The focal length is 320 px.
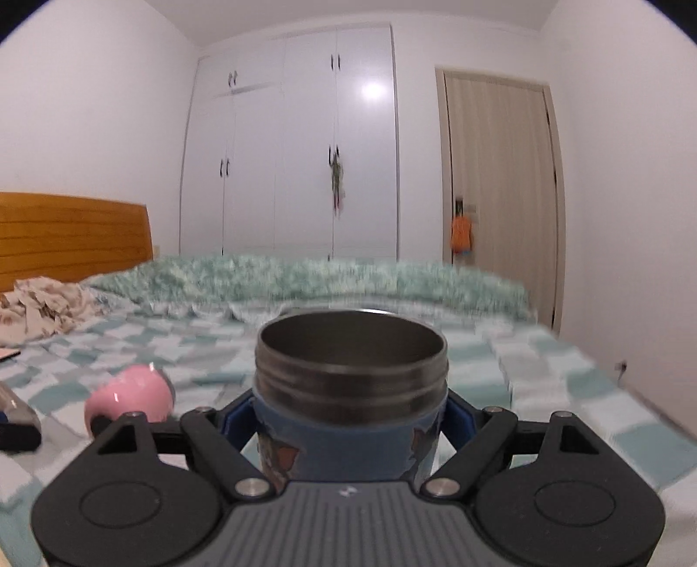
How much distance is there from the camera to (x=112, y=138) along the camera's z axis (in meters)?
1.475

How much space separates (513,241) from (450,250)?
0.472 metres

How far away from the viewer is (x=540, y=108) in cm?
178.7

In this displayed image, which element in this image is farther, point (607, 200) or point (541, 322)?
point (541, 322)

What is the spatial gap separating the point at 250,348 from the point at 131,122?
217.1cm

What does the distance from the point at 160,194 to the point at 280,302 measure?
1.877 metres

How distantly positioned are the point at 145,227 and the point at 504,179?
254.5cm

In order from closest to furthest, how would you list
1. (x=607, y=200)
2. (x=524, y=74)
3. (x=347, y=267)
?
(x=347, y=267)
(x=607, y=200)
(x=524, y=74)

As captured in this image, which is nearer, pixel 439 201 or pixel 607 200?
pixel 607 200

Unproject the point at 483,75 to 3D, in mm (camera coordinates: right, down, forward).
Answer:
(1003, -1805, 1814)

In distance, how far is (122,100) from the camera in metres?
1.435

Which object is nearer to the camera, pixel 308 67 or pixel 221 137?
pixel 308 67

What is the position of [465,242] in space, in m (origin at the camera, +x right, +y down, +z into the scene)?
(0.756, -0.475, 2.027)

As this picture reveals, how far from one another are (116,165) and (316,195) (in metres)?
1.459

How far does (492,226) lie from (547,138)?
2.887ft

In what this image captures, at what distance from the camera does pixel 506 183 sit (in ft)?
6.420

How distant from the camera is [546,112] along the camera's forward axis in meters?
1.783

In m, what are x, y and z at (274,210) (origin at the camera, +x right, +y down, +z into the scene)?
(-0.556, -0.756, 2.235)

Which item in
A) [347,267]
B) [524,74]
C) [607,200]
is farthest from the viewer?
[524,74]

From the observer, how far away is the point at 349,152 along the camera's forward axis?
208.5 cm

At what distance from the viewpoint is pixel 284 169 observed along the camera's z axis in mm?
2173

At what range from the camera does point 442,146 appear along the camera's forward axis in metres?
1.981

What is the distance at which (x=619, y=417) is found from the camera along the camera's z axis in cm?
28.8
